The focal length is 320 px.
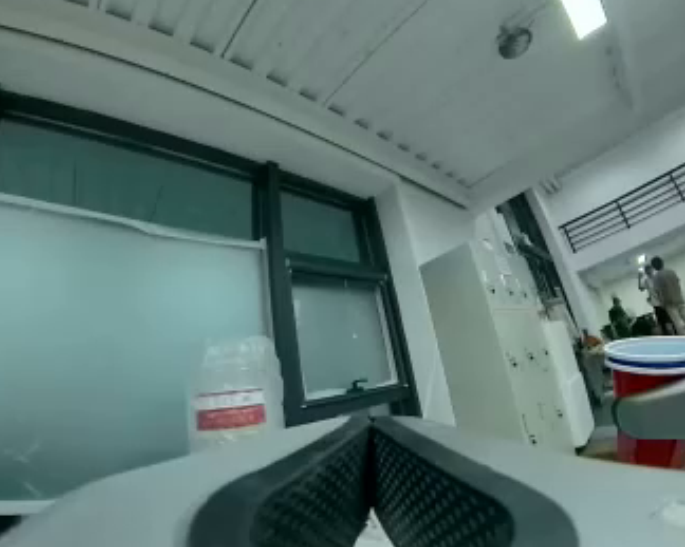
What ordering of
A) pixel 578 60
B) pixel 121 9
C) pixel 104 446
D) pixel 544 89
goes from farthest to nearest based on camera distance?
pixel 544 89
pixel 578 60
pixel 121 9
pixel 104 446

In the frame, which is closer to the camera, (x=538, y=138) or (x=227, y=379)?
(x=227, y=379)

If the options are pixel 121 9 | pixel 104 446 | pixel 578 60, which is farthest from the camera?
pixel 578 60

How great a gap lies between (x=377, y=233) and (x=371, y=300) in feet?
1.872

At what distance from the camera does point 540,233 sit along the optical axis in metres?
6.458

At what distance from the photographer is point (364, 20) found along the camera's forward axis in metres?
1.464

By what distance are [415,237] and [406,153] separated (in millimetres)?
807

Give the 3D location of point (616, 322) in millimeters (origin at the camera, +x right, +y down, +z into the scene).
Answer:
(5195, 970, 4868)

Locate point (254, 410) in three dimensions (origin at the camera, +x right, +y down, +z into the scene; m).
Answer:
(-0.245, 0.381, 0.838)

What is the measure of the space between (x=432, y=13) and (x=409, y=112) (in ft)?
2.535

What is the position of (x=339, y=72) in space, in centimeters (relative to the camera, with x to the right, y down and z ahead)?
(-3.2, -125.1, 178.7)

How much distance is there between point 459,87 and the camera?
77.53 inches

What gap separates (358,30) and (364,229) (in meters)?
1.461

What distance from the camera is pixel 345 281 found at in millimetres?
2178

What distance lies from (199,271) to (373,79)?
157.6 cm

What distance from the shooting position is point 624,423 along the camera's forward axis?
132 mm

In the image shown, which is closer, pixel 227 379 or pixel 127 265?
pixel 227 379

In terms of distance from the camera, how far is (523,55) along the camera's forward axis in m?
1.699

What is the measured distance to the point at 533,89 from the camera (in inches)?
77.96

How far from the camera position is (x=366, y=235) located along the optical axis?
2.552m

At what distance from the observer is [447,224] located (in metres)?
2.752

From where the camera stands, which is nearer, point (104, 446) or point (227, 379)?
point (227, 379)

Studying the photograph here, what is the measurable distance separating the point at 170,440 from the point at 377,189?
2.167 metres
